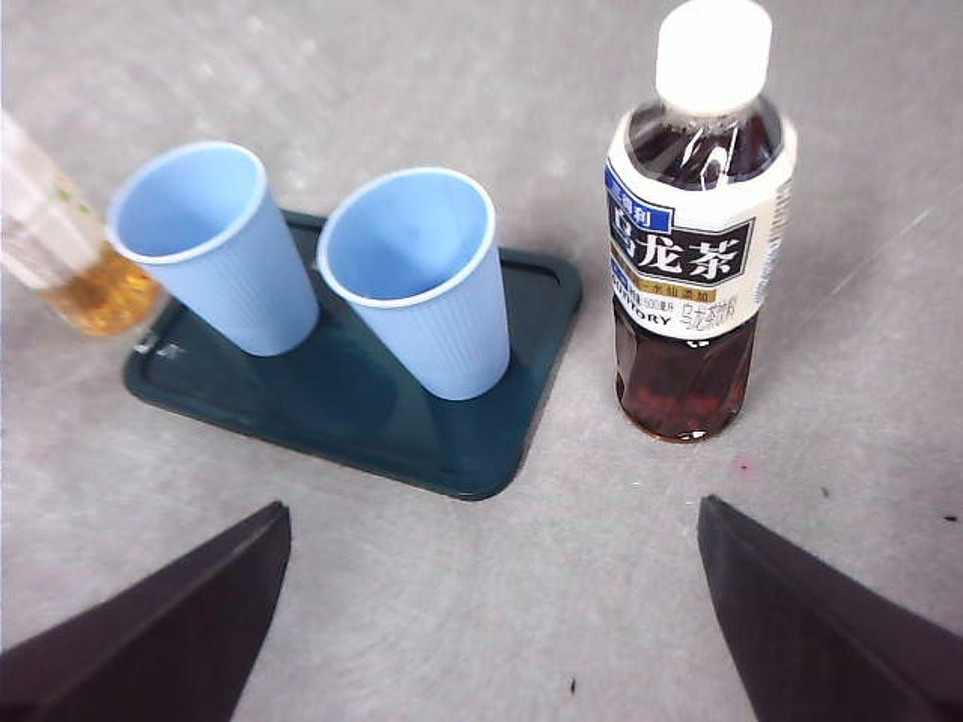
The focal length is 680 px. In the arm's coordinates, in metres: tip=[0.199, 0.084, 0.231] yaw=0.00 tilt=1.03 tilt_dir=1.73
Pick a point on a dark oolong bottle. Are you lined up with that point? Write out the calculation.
Dark oolong bottle: at (695, 241)
Spot straight below the gripper: (612, 717)
Gap right in the image ≈ 0.053 m
Gap up in the image ≈ 0.112 m
Image right, in the arm's axes = (cos(yaw), sin(yaw)) = (cos(0.00), sin(0.00)) = (1.000, 0.000)
Image up, in the arm's axes = (-sin(yaw), cos(yaw)) = (0.000, 1.000)
Move = gap right × image right + gap up × image up = 0.053 × (1.000, 0.000) + 0.112 × (0.000, 1.000) = (0.053, 0.112) m
New position = tip + move = (0.199, 0.084) + (0.053, 0.112) = (0.252, 0.196) m
Distance to move = √(0.053² + 0.112²) = 0.124 m
Lined up (within 0.02 m)? 0.124 ≥ 0.02, so no
